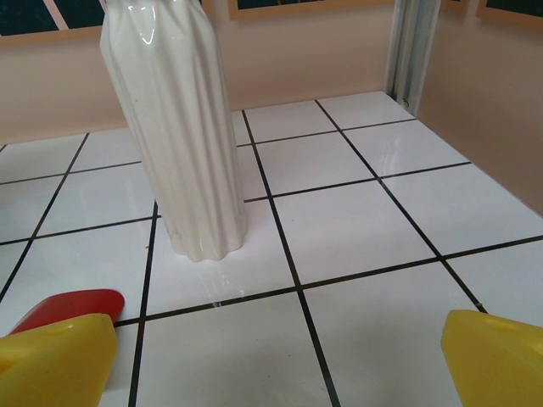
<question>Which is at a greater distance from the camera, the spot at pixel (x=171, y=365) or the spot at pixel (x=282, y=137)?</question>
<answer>The spot at pixel (x=282, y=137) is the farther one.</answer>
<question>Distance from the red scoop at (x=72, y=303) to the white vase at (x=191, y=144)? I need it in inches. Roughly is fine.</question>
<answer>That's roughly 5 in.</answer>
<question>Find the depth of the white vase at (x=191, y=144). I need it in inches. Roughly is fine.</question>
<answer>It's 7 in away.</answer>
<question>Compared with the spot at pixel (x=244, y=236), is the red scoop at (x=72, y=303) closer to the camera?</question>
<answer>Yes.</answer>
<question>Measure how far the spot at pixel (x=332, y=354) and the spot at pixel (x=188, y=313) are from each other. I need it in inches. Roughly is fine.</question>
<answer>4 in or so.</answer>
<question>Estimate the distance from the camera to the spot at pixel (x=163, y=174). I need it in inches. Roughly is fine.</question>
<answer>About 8 in from the camera.</answer>
